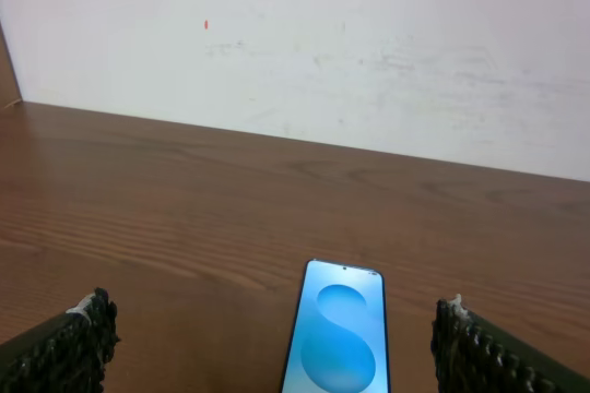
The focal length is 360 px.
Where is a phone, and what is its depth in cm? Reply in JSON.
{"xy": [337, 360], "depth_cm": 26.2}
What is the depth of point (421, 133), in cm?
58.7
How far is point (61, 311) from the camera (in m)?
0.28
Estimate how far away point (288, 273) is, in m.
0.34
